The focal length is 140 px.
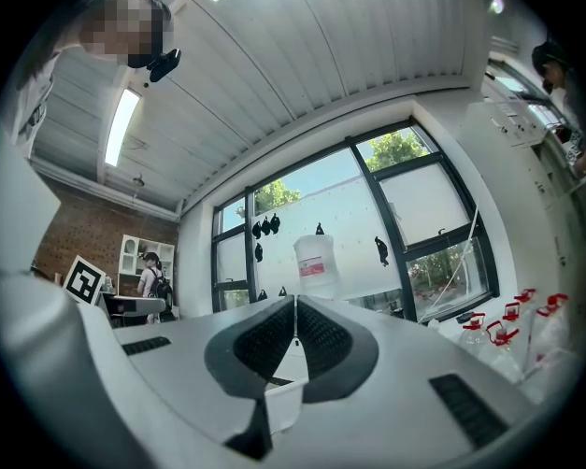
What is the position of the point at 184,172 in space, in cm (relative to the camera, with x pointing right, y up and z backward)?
(-193.8, 109.2, -201.2)

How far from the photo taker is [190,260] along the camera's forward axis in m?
2.289

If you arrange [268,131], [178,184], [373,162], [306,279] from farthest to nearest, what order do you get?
1. [178,184]
2. [268,131]
3. [373,162]
4. [306,279]

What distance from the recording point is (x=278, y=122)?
5.134 ft

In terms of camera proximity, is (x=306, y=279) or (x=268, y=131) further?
(x=268, y=131)

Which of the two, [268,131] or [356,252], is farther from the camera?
[268,131]

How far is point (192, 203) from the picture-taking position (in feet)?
8.470

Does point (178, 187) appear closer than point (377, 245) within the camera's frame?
No

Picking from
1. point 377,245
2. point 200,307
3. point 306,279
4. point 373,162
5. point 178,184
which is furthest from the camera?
point 178,184

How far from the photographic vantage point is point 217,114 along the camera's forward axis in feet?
4.204

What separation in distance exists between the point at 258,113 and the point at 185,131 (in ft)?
3.378

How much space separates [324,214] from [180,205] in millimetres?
3138

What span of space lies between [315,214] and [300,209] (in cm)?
22.2

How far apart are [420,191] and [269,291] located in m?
2.065

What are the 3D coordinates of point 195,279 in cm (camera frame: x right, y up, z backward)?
(-164.6, -78.1, -206.6)

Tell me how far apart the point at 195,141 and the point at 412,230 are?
9.422ft

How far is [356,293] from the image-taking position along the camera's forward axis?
4.117 feet

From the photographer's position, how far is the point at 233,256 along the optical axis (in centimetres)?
215.5

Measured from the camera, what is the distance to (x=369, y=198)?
136.9cm

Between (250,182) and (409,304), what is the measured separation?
2.582 meters

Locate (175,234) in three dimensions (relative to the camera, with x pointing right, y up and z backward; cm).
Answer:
(-277.8, -1.1, -276.0)

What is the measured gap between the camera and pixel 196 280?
6.681ft

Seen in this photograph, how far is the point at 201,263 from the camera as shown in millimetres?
2169
